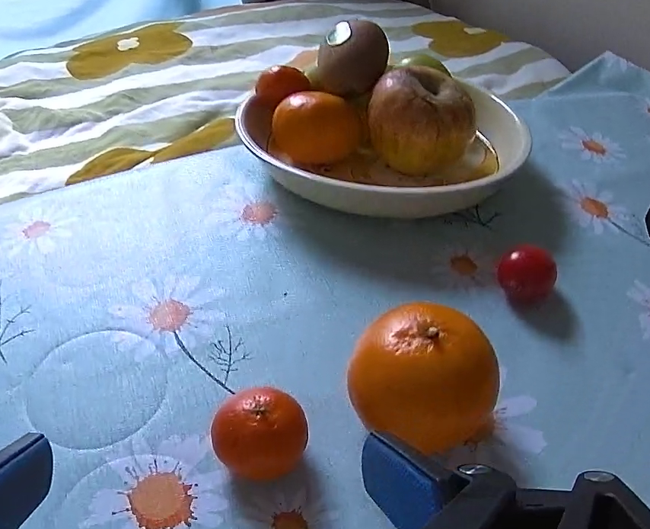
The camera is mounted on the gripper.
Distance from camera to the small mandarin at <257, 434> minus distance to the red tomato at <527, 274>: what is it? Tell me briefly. Estimated -8.0cm.
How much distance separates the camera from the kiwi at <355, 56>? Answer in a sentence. It's roughly 34.8cm from the lens.
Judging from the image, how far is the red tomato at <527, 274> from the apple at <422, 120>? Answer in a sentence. They're about 10.8cm apart.
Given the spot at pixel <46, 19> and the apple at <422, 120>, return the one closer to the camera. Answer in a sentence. Pretty sure it's the apple at <422, 120>.
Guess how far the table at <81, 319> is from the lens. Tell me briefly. Estimated at 27.2cm.
